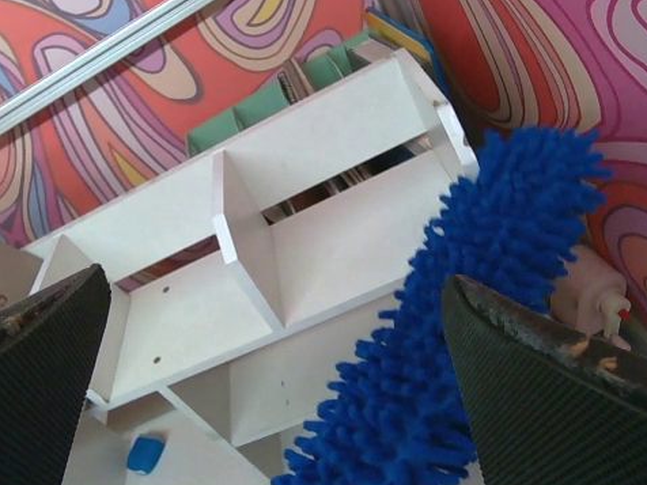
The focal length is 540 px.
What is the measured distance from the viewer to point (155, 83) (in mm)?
754

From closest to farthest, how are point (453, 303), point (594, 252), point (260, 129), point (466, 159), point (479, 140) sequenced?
point (453, 303)
point (466, 159)
point (260, 129)
point (594, 252)
point (479, 140)

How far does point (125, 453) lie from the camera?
0.77 meters

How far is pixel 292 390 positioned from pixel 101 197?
18.83 inches

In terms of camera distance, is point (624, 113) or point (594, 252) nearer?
point (624, 113)

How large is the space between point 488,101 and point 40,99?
58.2 cm

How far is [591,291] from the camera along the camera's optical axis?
0.58m

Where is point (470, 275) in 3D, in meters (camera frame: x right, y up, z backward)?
(0.087, -0.019, -0.326)

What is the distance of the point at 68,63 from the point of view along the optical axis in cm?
69.8

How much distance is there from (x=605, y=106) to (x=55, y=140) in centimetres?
70.4

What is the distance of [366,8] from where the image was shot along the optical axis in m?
0.74

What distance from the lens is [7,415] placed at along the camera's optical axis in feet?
0.30

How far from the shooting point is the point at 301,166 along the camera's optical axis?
1.706 ft

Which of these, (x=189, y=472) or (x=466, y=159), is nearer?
(x=466, y=159)

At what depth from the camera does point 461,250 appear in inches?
13.41

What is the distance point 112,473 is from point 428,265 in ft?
1.98

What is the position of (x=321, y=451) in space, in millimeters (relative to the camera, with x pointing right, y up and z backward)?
(-2, -118, -308)

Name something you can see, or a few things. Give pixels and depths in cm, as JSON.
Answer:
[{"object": "duster", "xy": [407, 357], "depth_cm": 31.8}, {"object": "bookshelf", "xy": [241, 230], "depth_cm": 44.5}]
